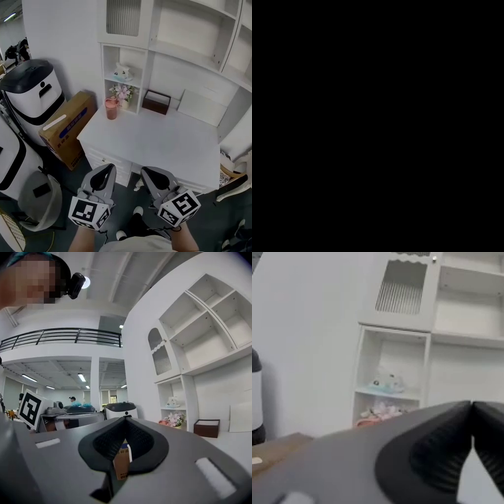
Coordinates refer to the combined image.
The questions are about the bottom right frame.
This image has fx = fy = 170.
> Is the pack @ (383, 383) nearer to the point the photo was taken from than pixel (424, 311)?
no
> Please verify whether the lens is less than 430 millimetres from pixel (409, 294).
no
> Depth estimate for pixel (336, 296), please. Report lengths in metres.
approx. 1.011 metres
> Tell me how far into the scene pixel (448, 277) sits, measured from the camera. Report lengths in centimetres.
approx. 67.7 centimetres
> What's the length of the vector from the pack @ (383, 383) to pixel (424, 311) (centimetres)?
approx. 32.7 centimetres
